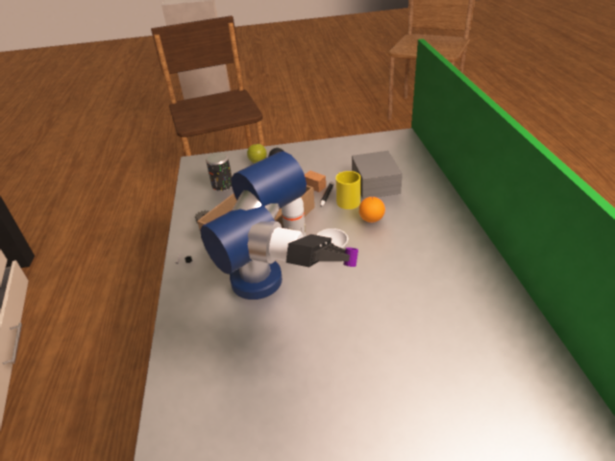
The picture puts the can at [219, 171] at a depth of 1.5 m.
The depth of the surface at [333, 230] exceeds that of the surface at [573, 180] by 0.4 m.
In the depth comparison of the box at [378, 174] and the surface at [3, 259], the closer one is the box at [378, 174].
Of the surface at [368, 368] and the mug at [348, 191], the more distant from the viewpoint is the mug at [348, 191].
